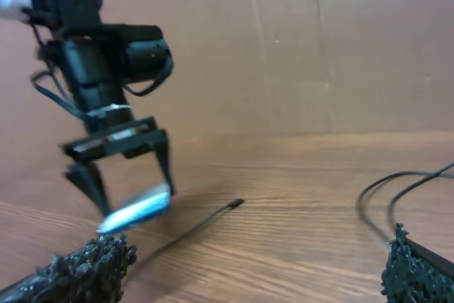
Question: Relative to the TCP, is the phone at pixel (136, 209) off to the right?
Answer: No.

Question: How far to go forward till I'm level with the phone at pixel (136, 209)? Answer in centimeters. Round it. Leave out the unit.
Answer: 17

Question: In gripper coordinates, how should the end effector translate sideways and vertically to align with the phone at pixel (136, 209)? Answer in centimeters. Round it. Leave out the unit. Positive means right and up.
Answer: (-13, -11)

